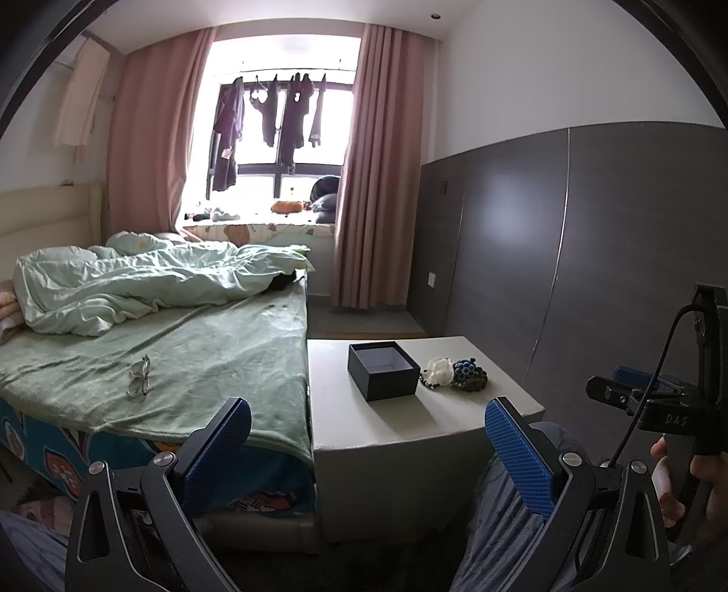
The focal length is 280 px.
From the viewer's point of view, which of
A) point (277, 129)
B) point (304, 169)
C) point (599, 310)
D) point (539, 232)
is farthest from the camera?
point (304, 169)

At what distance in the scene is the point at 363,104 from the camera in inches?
60.11

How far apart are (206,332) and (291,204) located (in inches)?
82.08

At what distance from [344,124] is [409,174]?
47.37 inches

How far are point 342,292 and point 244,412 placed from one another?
1931 millimetres

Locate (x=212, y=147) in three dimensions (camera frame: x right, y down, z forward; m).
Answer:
(-1.601, -1.759, 2.206)

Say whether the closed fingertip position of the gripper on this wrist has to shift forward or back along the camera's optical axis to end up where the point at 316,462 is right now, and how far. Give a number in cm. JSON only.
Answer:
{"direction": "forward", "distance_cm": 22.6}

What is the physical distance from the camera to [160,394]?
0.390 meters

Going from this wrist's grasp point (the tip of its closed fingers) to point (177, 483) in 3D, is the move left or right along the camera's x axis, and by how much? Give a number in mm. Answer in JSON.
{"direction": "left", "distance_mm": 56}

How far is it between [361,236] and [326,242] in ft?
0.891

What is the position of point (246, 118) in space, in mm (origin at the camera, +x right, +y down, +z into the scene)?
(-1161, -1927, 2036)

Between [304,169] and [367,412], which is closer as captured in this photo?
[367,412]

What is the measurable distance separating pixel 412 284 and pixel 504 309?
3.559 ft

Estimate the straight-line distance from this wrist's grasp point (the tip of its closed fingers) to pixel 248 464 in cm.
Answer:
32.9

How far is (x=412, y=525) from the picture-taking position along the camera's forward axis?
1.622 ft

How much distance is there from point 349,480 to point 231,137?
2.479 meters

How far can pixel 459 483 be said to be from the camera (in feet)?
1.465

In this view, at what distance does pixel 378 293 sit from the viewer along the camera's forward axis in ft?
6.915

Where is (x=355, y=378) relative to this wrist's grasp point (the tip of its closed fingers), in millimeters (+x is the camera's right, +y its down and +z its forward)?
(-19, 81, 386)

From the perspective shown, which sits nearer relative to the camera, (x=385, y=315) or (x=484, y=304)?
(x=484, y=304)

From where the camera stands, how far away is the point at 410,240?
2000 millimetres

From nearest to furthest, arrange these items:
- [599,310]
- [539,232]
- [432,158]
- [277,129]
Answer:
[599,310] → [539,232] → [432,158] → [277,129]

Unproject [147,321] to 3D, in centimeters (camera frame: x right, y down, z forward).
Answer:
(-65.0, 1.5, 64.9)

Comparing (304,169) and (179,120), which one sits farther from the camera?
(304,169)

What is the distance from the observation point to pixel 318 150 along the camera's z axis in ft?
8.105

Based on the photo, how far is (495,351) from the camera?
3.618 feet

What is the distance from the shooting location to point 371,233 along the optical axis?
187.3cm
